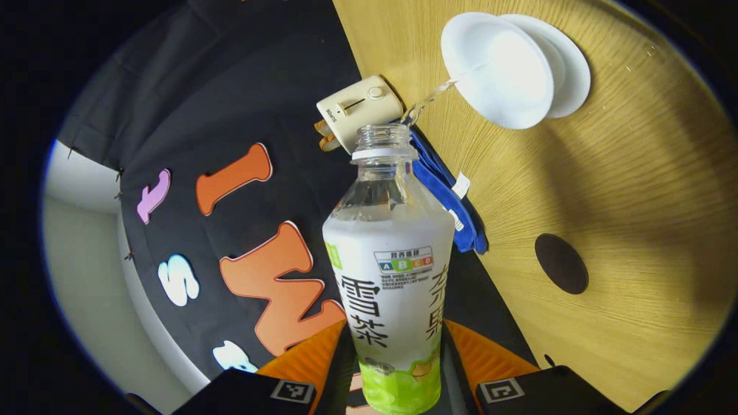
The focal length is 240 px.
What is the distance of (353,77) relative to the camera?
571mm

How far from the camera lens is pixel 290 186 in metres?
0.600

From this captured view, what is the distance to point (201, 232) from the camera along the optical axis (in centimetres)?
60.8

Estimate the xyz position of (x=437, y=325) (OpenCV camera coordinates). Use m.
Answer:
(0.033, 0.068, 0.102)

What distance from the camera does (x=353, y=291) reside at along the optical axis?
0.095 m

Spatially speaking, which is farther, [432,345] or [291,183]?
[291,183]

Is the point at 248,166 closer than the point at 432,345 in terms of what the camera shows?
No

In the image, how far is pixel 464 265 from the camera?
509 millimetres

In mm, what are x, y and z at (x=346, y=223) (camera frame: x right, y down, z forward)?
(-9, 7, 91)

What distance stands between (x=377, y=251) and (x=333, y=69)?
2.211ft

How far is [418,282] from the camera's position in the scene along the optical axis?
89 millimetres

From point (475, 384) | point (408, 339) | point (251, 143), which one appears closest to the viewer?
point (475, 384)

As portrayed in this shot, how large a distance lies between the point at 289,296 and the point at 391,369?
0.563 meters

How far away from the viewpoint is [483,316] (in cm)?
49.6

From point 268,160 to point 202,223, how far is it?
31.3cm

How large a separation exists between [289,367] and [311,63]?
2.423ft

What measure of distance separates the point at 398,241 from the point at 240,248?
26.01 inches

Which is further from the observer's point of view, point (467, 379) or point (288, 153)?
point (288, 153)

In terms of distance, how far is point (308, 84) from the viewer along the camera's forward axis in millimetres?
563

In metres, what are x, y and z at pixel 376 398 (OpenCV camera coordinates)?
(0.000, 0.139, 0.105)

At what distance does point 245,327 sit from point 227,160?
56.1cm

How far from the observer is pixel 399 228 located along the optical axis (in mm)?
84

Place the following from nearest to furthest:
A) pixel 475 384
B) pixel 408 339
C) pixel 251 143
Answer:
pixel 475 384 → pixel 408 339 → pixel 251 143
